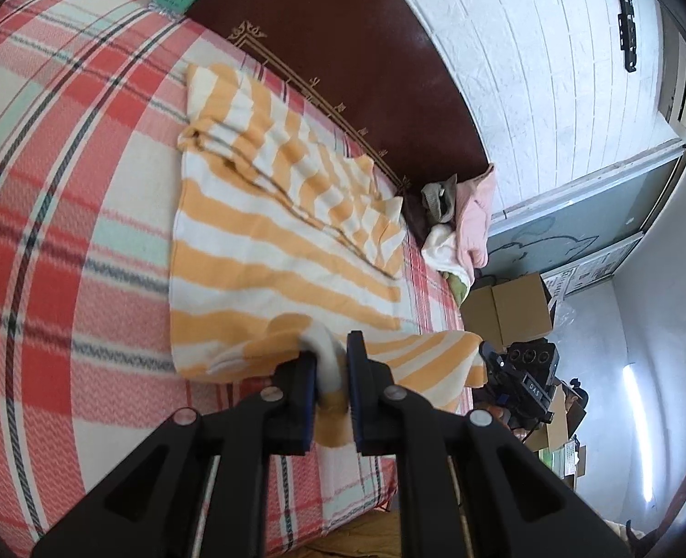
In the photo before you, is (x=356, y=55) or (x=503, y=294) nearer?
(x=356, y=55)

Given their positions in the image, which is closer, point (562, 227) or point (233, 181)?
point (233, 181)

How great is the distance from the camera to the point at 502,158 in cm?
62.4

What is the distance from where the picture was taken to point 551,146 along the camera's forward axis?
1.854ft

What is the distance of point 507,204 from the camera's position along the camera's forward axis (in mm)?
828

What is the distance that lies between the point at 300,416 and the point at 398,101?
529mm

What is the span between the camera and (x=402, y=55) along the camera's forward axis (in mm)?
348

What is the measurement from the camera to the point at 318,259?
11.97 inches

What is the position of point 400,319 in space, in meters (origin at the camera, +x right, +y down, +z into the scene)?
(0.090, 0.064, 0.437)

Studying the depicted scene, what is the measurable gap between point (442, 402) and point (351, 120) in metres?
0.495

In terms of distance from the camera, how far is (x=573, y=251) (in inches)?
47.95

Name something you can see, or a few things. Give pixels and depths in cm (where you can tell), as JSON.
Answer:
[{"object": "plaid sheet", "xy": [68, 210]}, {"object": "orange-and-white striped garment", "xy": [269, 238], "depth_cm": 24.7}, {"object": "dark brown headboard", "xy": [343, 59], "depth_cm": 35.4}]

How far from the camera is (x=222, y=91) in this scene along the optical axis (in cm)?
22.2

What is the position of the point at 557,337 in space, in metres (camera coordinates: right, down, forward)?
(1.343, 0.373, 1.366)

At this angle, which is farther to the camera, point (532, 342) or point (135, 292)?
point (532, 342)

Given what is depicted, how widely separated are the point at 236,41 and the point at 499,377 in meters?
0.589

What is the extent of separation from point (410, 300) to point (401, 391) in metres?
0.434

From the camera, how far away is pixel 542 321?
1121 millimetres
